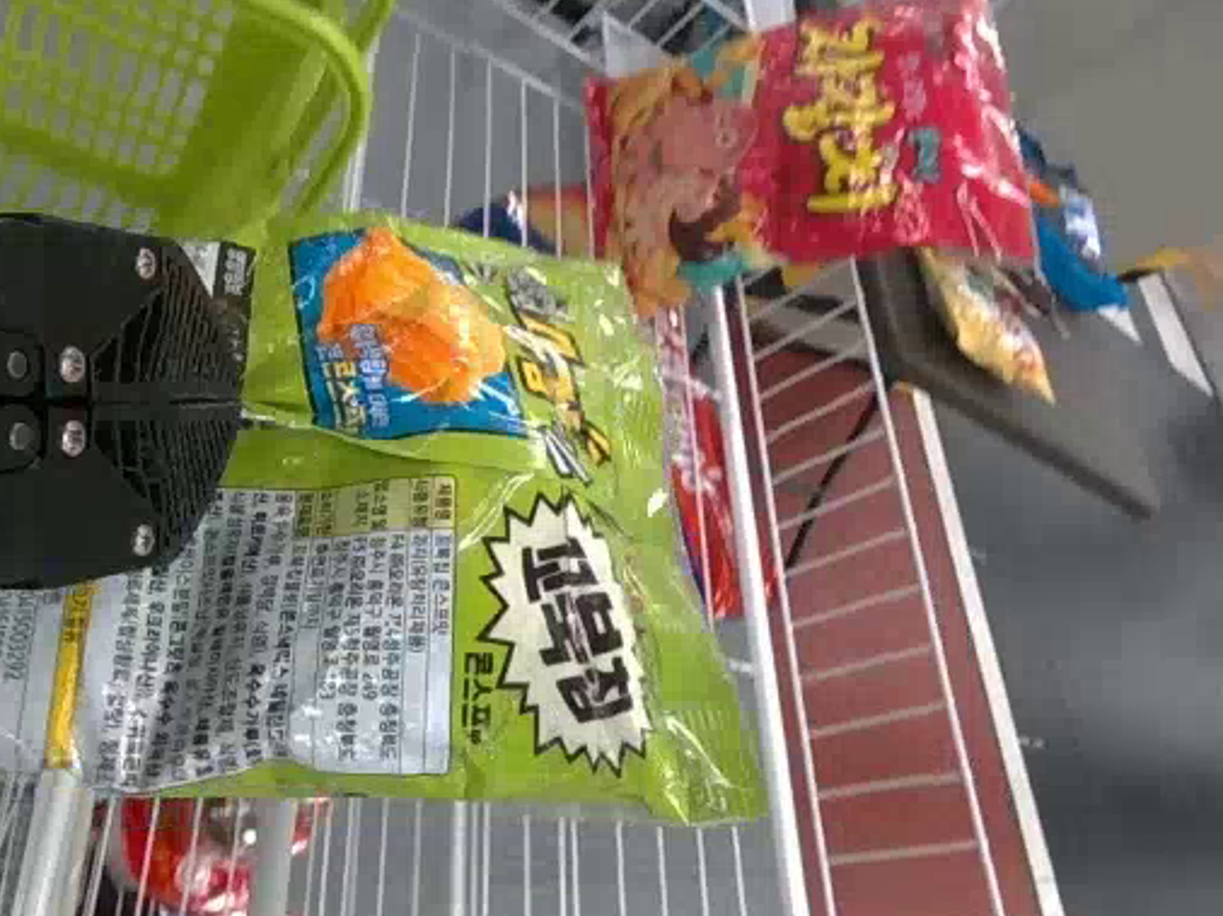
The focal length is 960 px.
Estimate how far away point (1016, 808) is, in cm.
227.9
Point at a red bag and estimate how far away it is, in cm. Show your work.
Location: (844, 134)
Edges: (595, 178), (1012, 121)
Span in the image = sqrt((1012 - 595)^2 + (178 - 121)^2) = 421 px
Real span ≈ 21.8 cm
Distance = focal length * real span / span in the image = 960 * 21.8 / 421 = 49.7 cm
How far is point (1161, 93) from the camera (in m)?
1.89
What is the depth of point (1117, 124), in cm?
195.7
